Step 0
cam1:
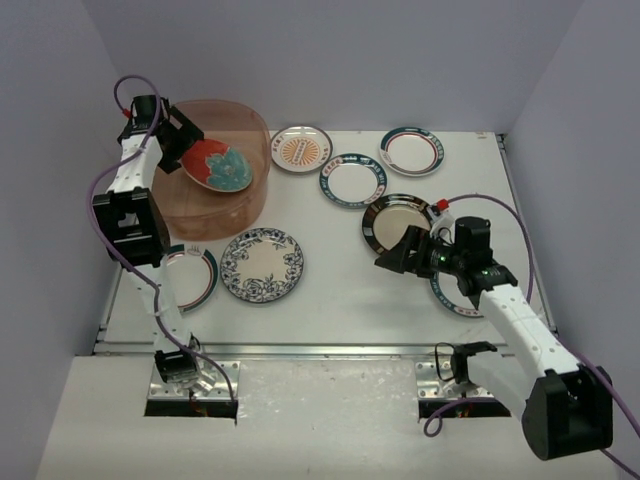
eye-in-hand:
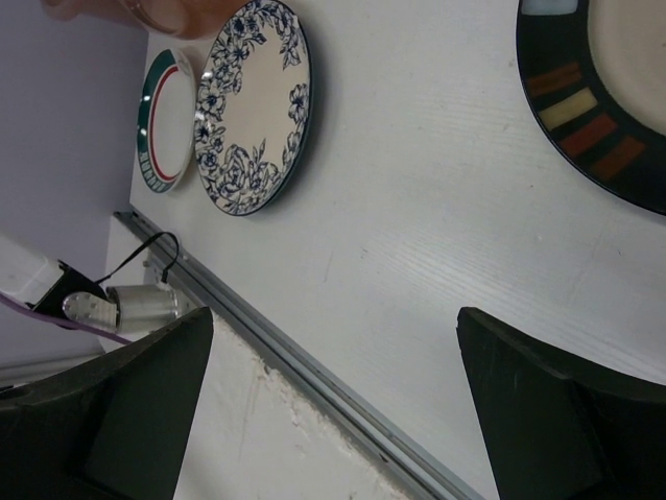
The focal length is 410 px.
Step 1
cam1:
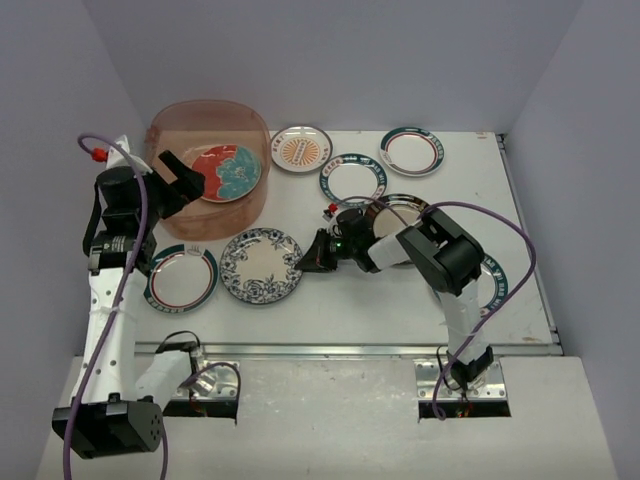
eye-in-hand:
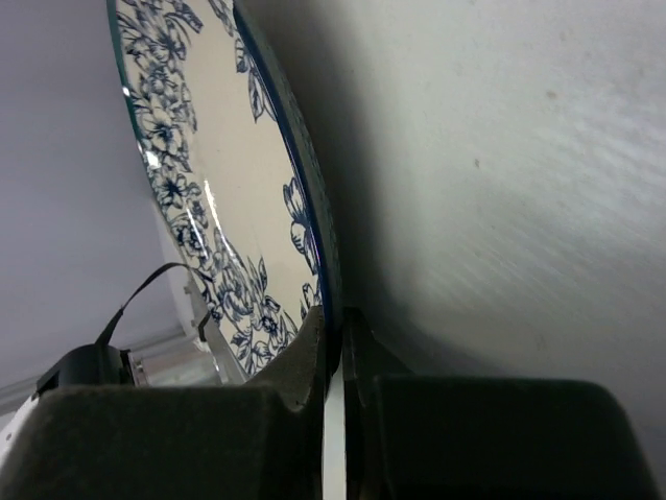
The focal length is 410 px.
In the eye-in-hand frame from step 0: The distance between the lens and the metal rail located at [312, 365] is 38 cm.
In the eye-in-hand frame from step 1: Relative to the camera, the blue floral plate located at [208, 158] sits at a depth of 24 cm.
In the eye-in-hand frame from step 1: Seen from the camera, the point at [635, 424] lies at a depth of 7 cm.
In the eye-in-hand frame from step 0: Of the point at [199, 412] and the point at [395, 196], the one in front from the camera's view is the point at [395, 196].
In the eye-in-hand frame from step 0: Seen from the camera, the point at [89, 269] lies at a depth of 79 cm.
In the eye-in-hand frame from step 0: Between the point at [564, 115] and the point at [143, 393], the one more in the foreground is the point at [143, 393].
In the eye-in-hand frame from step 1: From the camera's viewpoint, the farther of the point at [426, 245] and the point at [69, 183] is the point at [69, 183].
